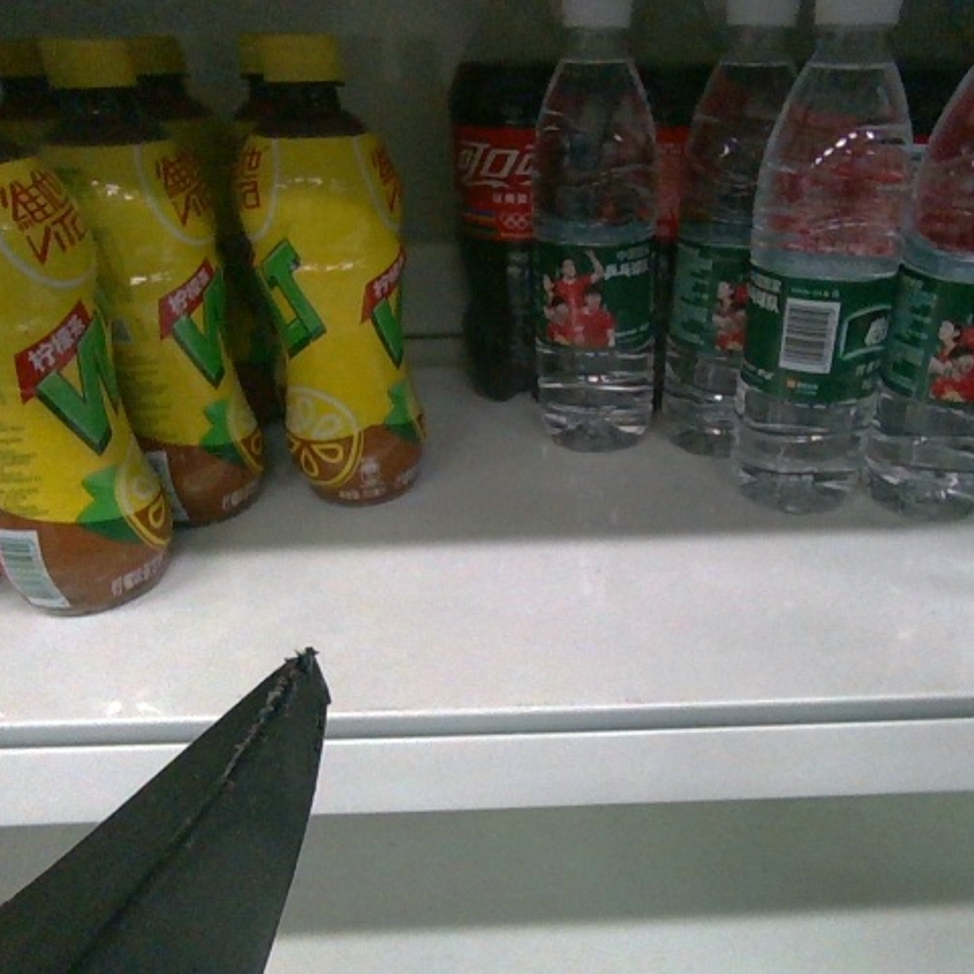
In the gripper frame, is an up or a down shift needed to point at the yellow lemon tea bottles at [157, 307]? down
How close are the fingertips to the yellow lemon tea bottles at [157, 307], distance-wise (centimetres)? 30.5
